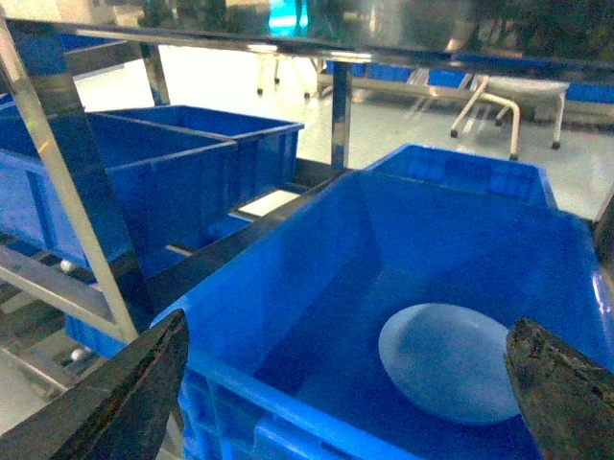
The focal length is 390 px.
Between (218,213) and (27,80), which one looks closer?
(27,80)

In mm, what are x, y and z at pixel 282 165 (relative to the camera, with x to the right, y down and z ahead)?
(-86, -210, 1100)

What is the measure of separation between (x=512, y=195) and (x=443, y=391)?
2.149ft

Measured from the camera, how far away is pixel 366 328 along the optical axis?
54.0cm

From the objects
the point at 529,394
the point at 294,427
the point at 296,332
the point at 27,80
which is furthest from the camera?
the point at 296,332

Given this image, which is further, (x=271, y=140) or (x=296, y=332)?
(x=271, y=140)

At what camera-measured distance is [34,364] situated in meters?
0.938

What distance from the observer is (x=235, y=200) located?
92.2 centimetres

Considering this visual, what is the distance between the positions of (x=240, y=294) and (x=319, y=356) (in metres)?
0.165

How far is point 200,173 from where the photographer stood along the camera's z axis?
29.19 inches

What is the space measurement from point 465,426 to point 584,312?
0.556 ft

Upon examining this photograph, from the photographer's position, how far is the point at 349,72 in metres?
0.940

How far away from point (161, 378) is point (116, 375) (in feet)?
0.036

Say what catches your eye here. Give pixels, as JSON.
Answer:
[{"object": "dark-blue crate", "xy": [287, 287]}]

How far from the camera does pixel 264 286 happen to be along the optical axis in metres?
0.418

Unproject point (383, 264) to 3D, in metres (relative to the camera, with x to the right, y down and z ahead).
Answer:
(0.123, 0.044, 0.670)

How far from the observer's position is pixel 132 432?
7.4 centimetres

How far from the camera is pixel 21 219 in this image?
0.637 meters
